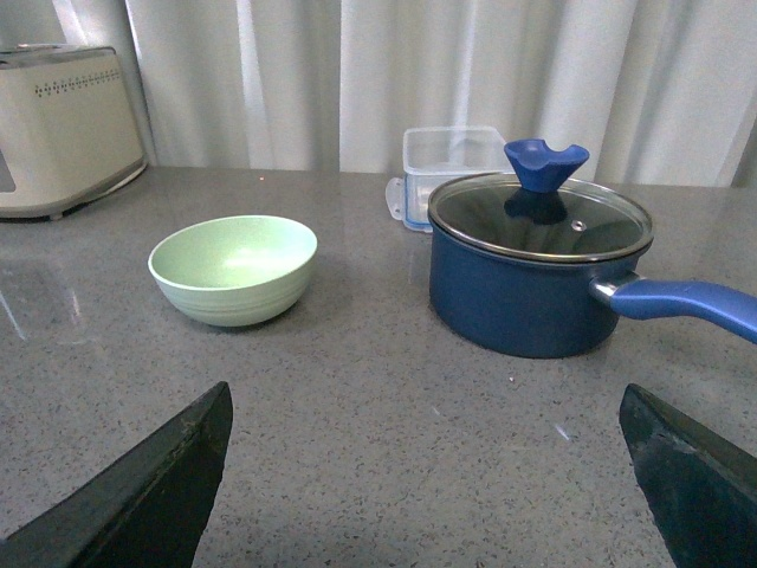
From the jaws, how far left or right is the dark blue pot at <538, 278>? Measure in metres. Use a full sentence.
Compared with the fingertips, the dark blue pot at <538, 278> sits off to the side by 0.096 m right.
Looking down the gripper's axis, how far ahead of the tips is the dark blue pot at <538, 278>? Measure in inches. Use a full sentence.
Measured along the approach axis, the fingertips are short of the dark blue pot at <538, 278> by 7.7 in.
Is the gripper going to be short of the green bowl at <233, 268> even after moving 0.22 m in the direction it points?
yes
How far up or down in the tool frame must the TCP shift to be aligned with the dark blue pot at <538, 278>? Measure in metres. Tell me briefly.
Move the gripper 0.079 m down.
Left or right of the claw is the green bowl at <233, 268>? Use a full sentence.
The green bowl at <233, 268> is positioned to the gripper's left.
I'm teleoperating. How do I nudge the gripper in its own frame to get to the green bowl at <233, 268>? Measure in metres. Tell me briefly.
Move 0.145 m left, 0.134 m down and 0.316 m forward.
